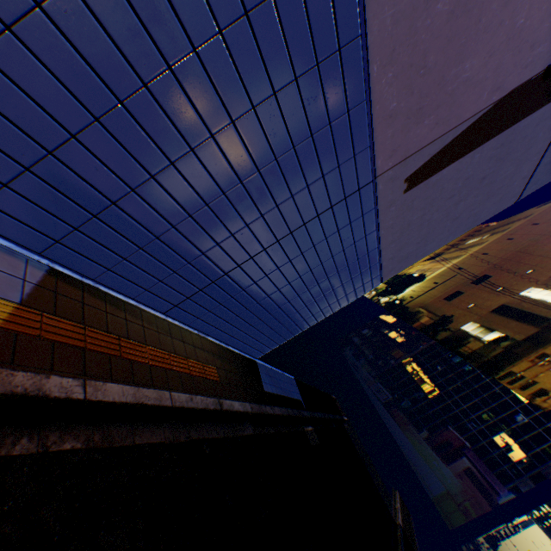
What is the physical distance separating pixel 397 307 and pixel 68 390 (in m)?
40.4

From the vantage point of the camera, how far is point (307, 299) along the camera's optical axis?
7.06 meters

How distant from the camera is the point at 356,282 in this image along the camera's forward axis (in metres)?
7.55

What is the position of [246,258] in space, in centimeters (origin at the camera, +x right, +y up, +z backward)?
(-51, 30, -491)

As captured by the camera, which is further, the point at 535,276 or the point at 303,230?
the point at 535,276

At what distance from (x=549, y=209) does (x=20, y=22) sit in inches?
2164

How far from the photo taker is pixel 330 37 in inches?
113

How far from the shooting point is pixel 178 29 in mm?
2350

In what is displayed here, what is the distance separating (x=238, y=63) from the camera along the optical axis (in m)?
2.71

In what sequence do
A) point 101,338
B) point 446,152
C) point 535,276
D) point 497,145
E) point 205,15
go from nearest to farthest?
point 205,15 → point 101,338 → point 446,152 → point 497,145 → point 535,276

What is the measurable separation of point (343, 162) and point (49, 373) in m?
4.43

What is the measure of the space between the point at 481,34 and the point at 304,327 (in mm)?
6954

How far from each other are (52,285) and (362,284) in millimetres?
6839

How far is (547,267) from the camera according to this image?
27672 millimetres

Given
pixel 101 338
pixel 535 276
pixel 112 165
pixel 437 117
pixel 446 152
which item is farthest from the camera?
pixel 535 276

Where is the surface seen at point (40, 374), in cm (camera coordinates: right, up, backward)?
(-219, -92, -257)

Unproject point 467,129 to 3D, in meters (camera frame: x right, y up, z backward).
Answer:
(3.36, 2.56, -4.83)

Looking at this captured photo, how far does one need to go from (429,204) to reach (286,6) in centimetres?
499

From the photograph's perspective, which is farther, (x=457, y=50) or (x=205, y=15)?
(x=457, y=50)

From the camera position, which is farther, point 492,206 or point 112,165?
point 492,206

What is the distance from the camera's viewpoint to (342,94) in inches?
133

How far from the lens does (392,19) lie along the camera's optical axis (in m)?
3.01

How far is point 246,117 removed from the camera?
3.12 metres
